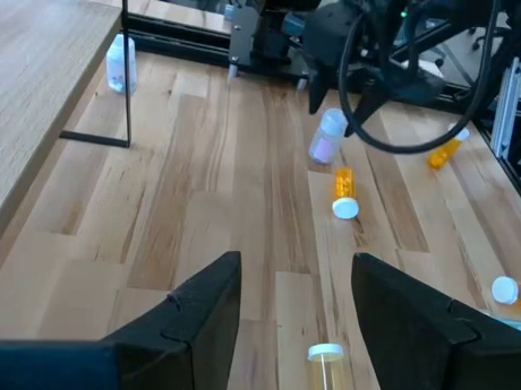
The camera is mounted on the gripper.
Q: Which side of the image centre has room free of the white cap at (347, 208), left or right?
A: left
Q: Which of the pale yellow bottle at (326, 355) or the white cap at (347, 208) leaves more empty space between itself and the top of the image?
A: the pale yellow bottle
